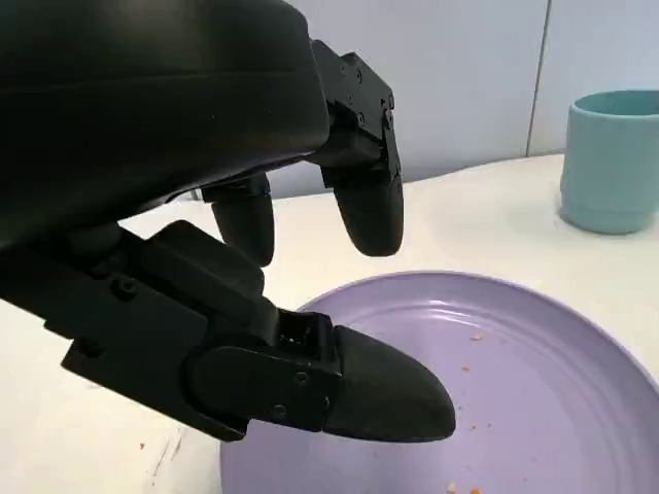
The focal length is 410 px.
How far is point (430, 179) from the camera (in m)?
0.450
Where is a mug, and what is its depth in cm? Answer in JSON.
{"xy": [613, 160], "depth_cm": 28.5}
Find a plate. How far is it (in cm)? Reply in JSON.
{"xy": [534, 391], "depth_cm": 20.7}
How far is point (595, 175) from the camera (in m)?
0.299
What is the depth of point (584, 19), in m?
0.374
